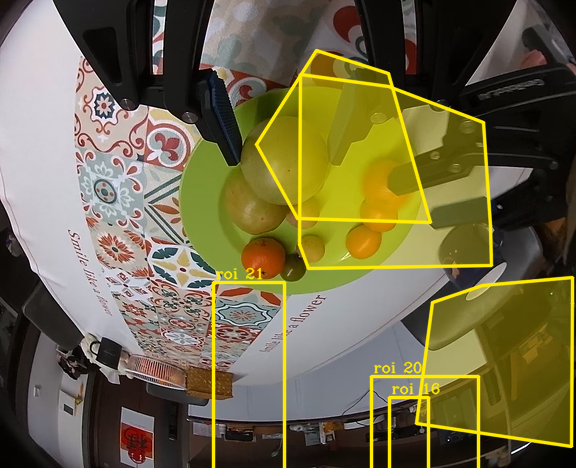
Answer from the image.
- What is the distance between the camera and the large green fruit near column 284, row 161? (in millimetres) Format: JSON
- {"value_mm": 98}
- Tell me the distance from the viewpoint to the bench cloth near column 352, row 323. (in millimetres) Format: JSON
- {"value_mm": 389}
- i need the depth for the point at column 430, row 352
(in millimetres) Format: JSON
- {"value_mm": 666}
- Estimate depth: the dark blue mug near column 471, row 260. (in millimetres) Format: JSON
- {"value_mm": 197}
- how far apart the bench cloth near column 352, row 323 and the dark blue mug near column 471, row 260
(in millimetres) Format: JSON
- {"value_mm": 264}
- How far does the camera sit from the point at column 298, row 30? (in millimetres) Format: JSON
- {"value_mm": 109}
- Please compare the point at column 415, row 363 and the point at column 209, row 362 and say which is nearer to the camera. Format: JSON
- {"value": "point at column 209, row 362"}
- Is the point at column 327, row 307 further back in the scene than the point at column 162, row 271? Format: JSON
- {"value": true}
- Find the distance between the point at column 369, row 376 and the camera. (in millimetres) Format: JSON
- {"value_mm": 905}
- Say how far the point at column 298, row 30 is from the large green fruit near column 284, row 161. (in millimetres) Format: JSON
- {"value_mm": 103}
